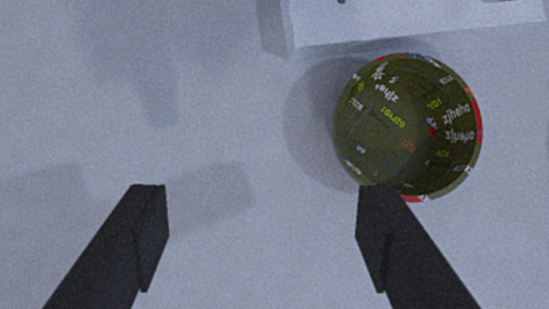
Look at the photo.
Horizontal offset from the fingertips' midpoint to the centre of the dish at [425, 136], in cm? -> 7.6 centimetres
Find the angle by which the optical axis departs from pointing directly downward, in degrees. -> 9 deg
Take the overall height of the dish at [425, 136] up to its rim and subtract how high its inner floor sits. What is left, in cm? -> 2.4 centimetres
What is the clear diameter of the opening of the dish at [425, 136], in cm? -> 6.1 centimetres
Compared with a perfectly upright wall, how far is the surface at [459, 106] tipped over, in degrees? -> 6 deg
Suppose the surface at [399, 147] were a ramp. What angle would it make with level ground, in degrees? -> 0 deg
